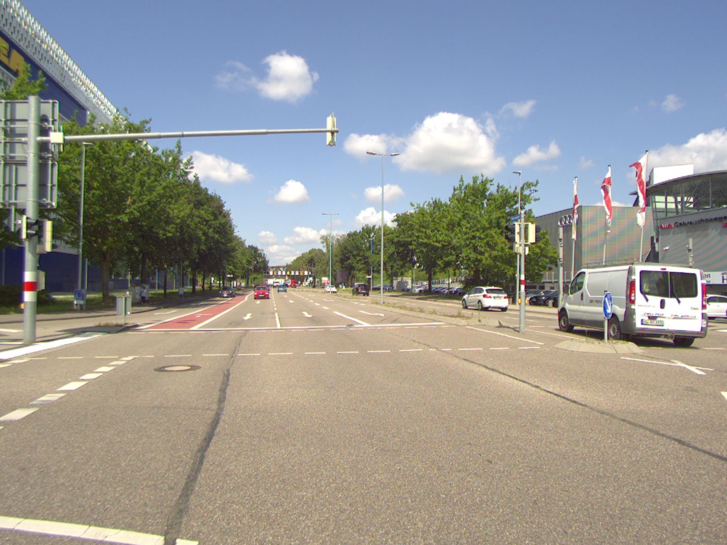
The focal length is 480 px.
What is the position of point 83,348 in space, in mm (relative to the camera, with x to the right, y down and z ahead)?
(-7132, 1862, 11644)

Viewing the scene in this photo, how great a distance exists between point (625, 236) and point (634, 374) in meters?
63.2

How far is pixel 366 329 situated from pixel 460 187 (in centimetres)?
3789

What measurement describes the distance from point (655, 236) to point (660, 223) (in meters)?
1.37

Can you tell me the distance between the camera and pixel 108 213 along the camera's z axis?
3300 cm

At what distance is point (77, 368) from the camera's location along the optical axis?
28.3 ft

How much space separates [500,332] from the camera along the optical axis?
47.6ft

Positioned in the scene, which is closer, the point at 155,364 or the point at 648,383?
the point at 648,383

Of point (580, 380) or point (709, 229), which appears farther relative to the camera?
point (709, 229)

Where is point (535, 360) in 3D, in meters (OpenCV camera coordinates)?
(3.47, 1.71, 9.91)

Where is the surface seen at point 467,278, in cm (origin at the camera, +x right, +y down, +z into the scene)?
(1085, 65, 5112)

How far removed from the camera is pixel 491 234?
40954mm

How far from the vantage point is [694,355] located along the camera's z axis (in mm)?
10729

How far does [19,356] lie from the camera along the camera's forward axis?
391 inches

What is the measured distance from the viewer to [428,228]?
53.3 m

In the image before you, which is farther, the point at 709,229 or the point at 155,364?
the point at 709,229

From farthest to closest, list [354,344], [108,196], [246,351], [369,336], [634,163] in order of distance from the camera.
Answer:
[108,196], [634,163], [369,336], [354,344], [246,351]

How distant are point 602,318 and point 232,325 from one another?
42.5 feet

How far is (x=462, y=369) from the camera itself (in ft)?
28.6

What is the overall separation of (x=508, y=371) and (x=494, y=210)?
40.3m

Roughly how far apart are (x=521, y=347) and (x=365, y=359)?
13.1ft

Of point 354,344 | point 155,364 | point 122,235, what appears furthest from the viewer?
point 122,235

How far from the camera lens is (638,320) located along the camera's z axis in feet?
38.4
